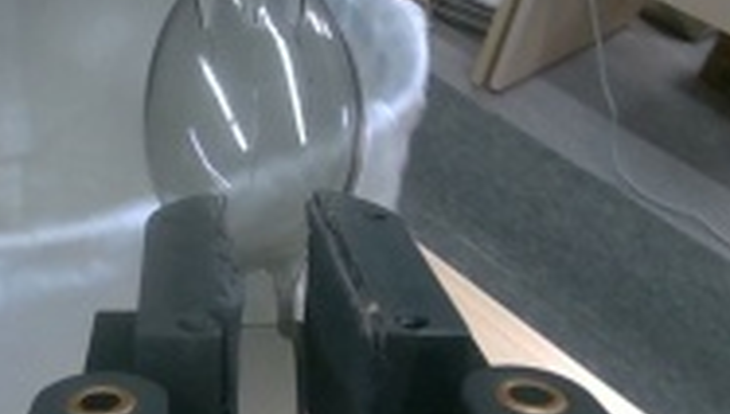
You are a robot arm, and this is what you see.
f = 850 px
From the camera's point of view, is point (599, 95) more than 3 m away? No.
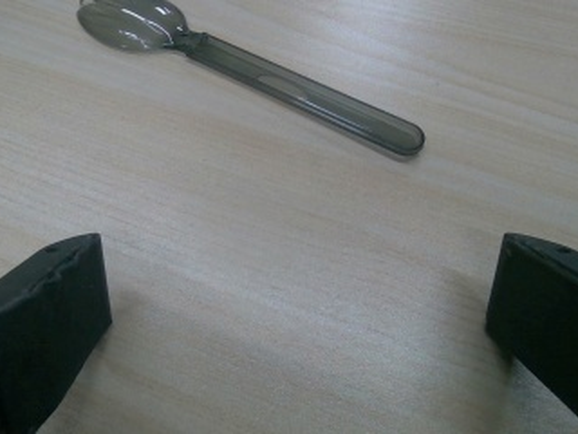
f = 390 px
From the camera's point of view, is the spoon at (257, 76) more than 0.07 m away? Yes.
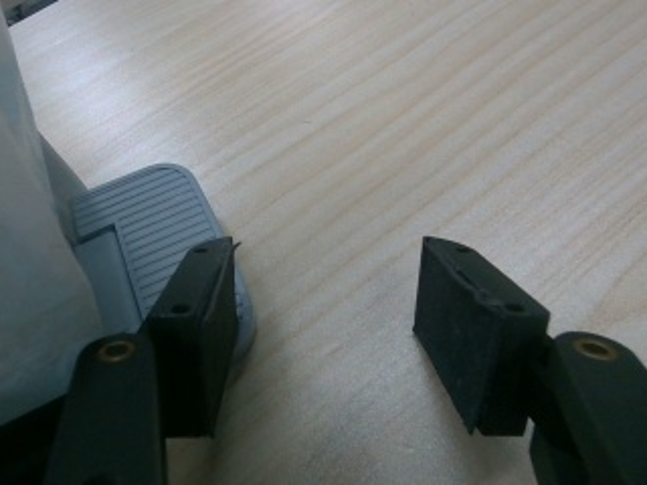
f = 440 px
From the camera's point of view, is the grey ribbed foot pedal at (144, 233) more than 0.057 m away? Yes.
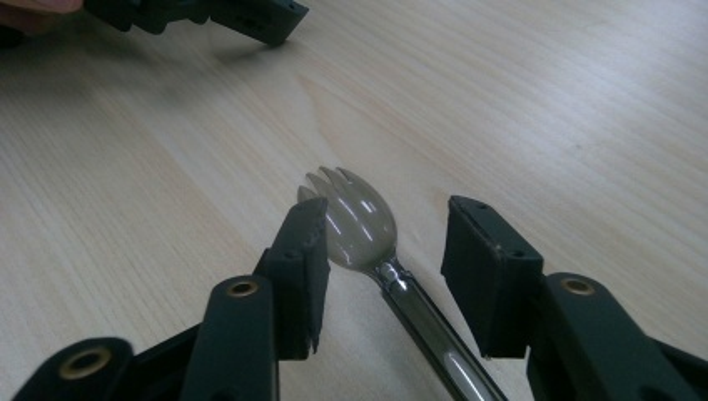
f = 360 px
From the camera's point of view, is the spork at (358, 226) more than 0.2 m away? No.
